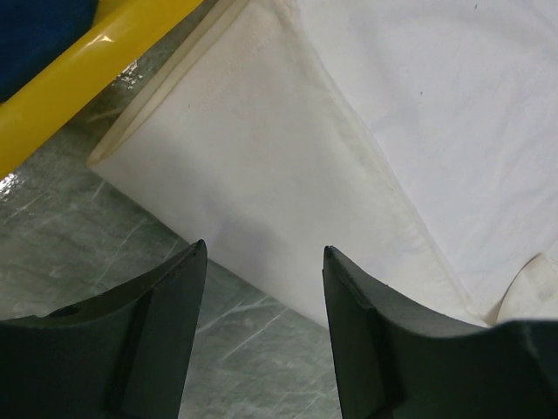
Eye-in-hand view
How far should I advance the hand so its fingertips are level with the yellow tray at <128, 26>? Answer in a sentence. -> In the gripper's forward direction, the gap from the tips to the yellow tray at <128, 26> measures 0.6 inches.
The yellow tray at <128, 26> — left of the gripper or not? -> Yes.
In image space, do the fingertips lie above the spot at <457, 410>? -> Yes.
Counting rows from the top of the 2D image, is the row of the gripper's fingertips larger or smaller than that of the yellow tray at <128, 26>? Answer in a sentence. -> The row number is larger for the gripper's fingertips.
